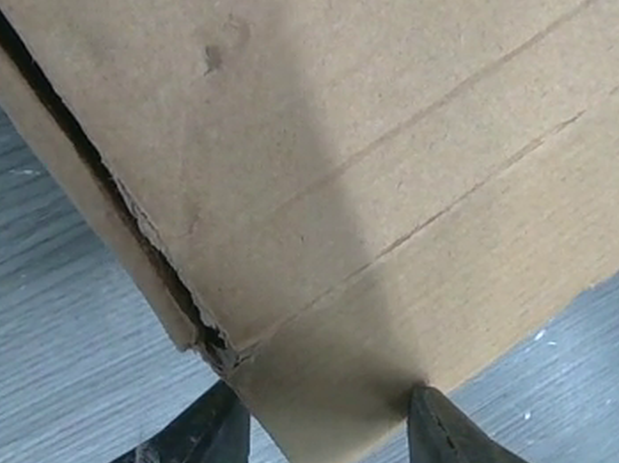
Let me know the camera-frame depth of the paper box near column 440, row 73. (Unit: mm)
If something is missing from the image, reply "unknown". around 117 mm
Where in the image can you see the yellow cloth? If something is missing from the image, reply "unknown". unknown
